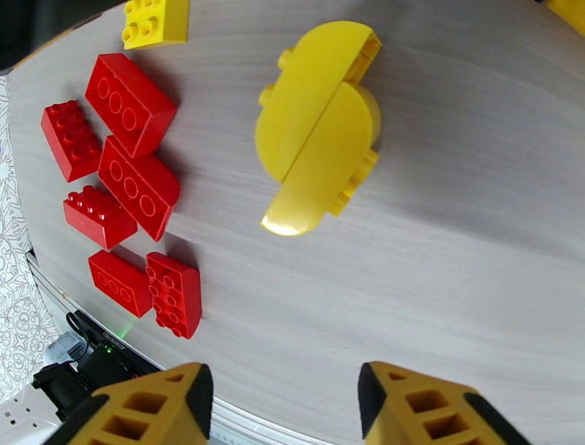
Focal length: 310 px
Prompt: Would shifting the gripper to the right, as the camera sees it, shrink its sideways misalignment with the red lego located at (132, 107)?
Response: no

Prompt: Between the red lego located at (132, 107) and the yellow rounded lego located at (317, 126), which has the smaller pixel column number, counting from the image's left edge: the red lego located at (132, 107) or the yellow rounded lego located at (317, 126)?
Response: the red lego

